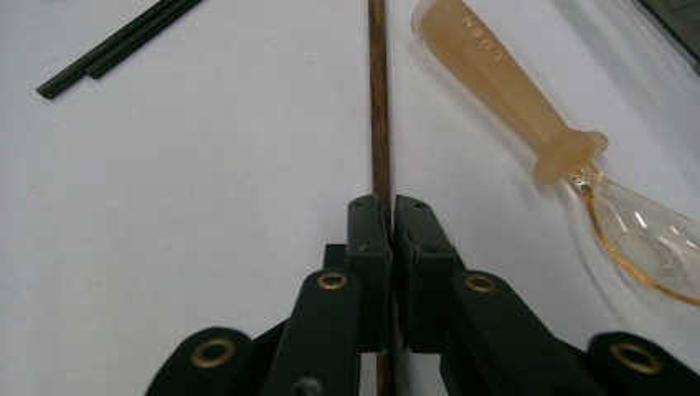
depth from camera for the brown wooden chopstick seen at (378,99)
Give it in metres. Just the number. 0.131
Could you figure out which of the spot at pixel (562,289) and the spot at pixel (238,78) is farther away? spot at pixel (238,78)
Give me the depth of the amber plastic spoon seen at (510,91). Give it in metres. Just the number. 0.118
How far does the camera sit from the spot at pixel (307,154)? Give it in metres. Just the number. 0.125
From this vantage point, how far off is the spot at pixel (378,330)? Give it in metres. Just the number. 0.073
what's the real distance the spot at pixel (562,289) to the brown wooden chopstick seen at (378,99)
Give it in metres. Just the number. 0.086
